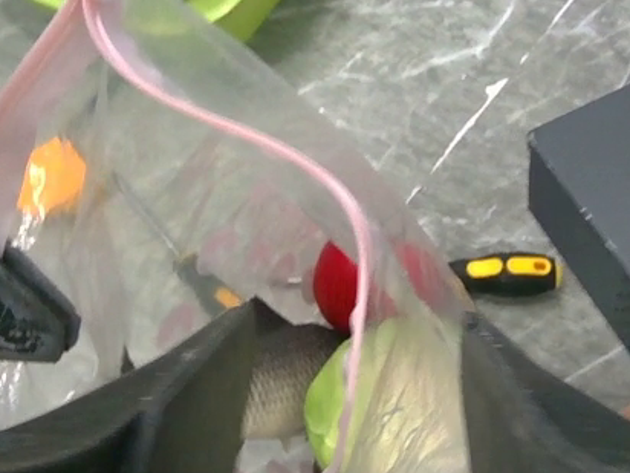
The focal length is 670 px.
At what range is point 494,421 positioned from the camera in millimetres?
92

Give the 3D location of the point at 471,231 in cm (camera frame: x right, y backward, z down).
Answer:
(11.3, -47.0, -0.3)

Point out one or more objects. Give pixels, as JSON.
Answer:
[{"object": "strip", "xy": [272, 146]}]

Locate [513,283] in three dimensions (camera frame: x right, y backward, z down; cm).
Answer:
(13.1, -42.6, 3.1)

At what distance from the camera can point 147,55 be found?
17.4 centimetres

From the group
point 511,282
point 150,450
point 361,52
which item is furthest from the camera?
point 361,52

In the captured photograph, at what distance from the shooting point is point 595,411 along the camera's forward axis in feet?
0.278

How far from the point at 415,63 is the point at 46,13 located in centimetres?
32.0

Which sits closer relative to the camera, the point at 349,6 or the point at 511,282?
the point at 511,282

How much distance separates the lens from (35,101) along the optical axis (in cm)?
17.5

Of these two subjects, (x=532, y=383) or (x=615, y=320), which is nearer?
(x=532, y=383)

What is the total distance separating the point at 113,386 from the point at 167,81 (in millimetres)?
96

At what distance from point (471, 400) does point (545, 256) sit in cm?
33.6

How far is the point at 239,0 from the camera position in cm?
47.0

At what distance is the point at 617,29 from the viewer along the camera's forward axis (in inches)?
20.13

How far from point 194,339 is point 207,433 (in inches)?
0.89

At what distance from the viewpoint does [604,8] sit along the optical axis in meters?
0.519

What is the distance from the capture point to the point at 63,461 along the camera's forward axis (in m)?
0.064
